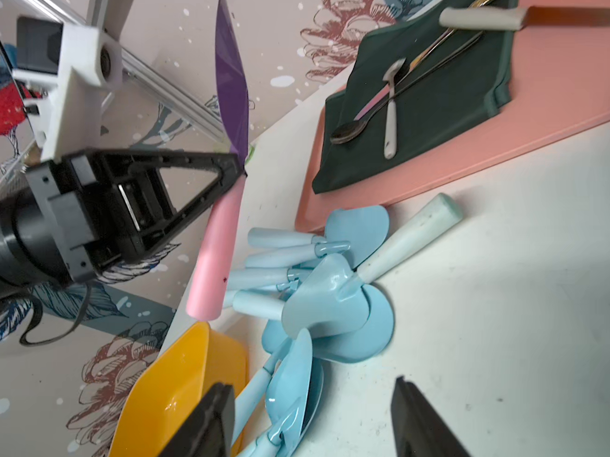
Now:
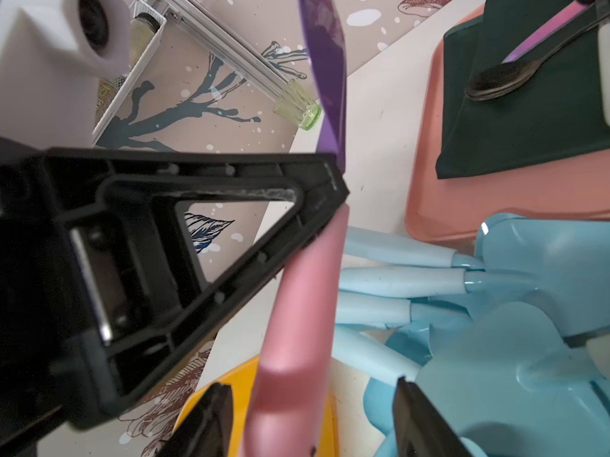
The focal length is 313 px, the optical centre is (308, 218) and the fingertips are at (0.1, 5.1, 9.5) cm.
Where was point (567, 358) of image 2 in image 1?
[352, 278]
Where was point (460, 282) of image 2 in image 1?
[313, 251]
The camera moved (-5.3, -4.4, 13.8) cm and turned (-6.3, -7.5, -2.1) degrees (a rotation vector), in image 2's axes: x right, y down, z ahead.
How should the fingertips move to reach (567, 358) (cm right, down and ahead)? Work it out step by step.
Same point in image 1: (352, 278)
Lens distortion: small
Corrected for the turn = (352, 278) rotated by (6.3, 7.5, 2.1) degrees = (392, 246)
Disparity in x = 392 − 567 = -175 px
Pixels from centre = 392 − 308 = 84 px
Depth = (focal length × move right − pixels from centre × move ahead) / disparity = (313 × (-5.3) − 84 × 13.8) / (-175) = (-1658.9 − 1159.2) / (-175) = -2818.1 / (-175) = 16.1 cm
Right of the camera ≈ 13.3 cm
Down from the camera ≈ 6.8 cm
Offset = (right, down, depth) − fingertips = (13.3, 6.8, 16.1) − (0.1, 5.1, 9.5) = (13.2, 1.7, 6.6) cm
Between the fingers? no
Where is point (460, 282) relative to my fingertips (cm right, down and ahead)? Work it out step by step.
Same point in image 1: (313, 251)
Lens distortion: small
Corrected for the turn = (313, 251) rotated by (6.3, 7.5, 2.1) degrees = (354, 218)
Disparity in x = 354 − 460 = -106 px
Pixels from centre = 354 − 308 = 46 px
Depth = (focal length × move right − pixels from centre × move ahead) / disparity = (313 × (-5.3) − 46 × 13.8) / (-106) = (-1658.9 − 634.8) / (-106) = -2293.7 / (-106) = 21.6 cm
Right of the camera ≈ 10.5 cm
Down from the camera ≈ 4.1 cm
Offset = (right, down, depth) − fingertips = (10.5, 4.1, 21.6) − (0.1, 5.1, 9.5) = (10.4, -1.0, 12.1) cm
Between the fingers? no
